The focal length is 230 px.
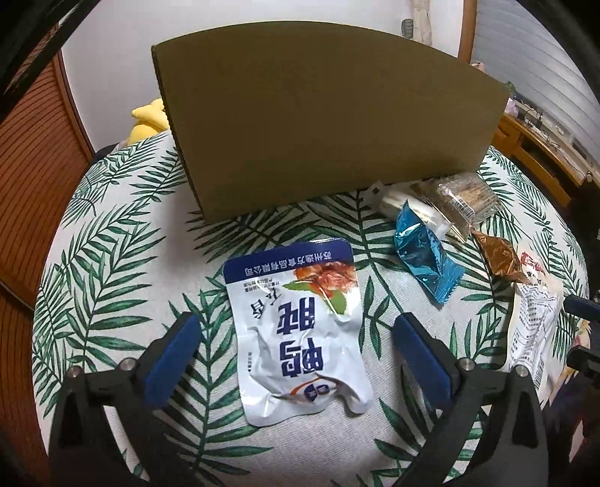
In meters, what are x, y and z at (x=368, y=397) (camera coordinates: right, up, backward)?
(0.031, -0.066, -0.084)

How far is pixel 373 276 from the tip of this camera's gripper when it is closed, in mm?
49

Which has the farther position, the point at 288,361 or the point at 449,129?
the point at 449,129

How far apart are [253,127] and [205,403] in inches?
5.64

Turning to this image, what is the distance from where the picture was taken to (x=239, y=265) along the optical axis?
4.66 inches

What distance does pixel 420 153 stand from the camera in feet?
0.532

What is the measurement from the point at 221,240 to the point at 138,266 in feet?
0.215

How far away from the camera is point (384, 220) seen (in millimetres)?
160

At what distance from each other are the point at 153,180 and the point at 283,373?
0.715ft

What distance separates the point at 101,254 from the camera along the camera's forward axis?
13.9 centimetres

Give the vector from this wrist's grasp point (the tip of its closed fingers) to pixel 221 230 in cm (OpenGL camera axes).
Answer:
(-5.3, 4.7, -2.3)

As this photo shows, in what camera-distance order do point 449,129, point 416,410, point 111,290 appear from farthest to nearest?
point 449,129 → point 111,290 → point 416,410

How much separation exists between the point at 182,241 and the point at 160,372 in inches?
4.00

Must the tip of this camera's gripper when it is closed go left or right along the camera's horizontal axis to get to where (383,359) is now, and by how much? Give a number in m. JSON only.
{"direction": "right", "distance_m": 0.043}

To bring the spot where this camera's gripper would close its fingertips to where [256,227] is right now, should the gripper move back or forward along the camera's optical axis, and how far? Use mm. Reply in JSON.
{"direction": "forward", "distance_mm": 24}

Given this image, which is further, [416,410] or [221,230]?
[221,230]

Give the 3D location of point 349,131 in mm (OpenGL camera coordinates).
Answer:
(32, 74, -129)

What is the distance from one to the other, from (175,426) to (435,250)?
0.576ft

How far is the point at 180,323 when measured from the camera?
0.302 ft

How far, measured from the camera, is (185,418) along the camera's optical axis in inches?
3.17

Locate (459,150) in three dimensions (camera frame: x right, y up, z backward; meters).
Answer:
(0.159, 0.098, -0.172)

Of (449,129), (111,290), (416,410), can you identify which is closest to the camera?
(416,410)

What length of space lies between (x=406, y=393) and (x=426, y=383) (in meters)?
0.029

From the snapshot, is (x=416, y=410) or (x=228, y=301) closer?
(x=416, y=410)

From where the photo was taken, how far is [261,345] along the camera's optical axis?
99 mm

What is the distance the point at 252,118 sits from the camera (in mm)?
104

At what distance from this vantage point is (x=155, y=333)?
0.351 ft
